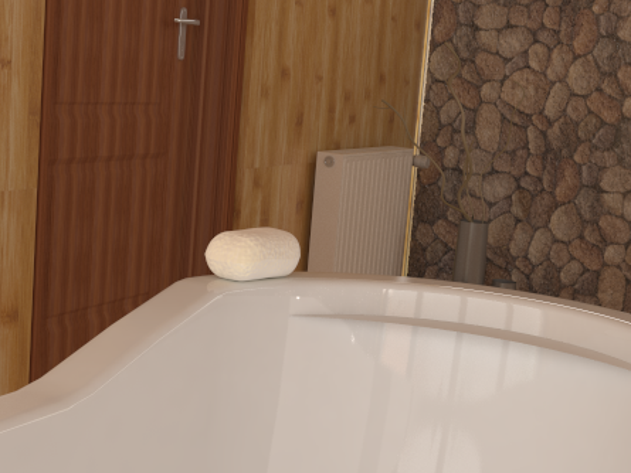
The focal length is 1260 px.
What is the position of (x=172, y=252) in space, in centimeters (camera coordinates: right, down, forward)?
(-45, 5, 399)

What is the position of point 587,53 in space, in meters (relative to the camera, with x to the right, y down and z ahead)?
(1.09, -0.73, 4.99)

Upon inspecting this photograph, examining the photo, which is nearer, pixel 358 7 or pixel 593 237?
pixel 358 7

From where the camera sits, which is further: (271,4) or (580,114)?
(580,114)

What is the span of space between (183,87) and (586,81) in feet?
6.06

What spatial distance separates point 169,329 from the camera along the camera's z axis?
69.2 inches

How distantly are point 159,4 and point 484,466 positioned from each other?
7.16ft

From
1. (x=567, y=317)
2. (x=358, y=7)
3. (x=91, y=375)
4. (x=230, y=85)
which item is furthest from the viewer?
(x=358, y=7)

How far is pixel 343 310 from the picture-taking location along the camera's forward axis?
6.58ft

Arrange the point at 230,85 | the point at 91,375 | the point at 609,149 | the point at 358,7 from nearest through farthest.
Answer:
1. the point at 91,375
2. the point at 230,85
3. the point at 358,7
4. the point at 609,149

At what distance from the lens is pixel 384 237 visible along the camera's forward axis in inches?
191

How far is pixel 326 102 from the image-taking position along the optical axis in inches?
177

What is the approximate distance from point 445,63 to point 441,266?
86cm

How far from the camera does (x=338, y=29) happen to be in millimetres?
4505

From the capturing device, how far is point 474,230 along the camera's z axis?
15.9 feet

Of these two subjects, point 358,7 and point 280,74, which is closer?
point 280,74

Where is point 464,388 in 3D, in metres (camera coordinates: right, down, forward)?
(0.24, 0.24, 2.00)

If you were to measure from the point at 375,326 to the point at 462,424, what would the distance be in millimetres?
212

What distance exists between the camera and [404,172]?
4.94 meters

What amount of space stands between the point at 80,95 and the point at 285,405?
1729mm

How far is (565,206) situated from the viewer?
5.09m

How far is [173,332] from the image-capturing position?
69.4 inches

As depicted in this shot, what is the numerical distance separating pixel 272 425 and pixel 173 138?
2.07 m
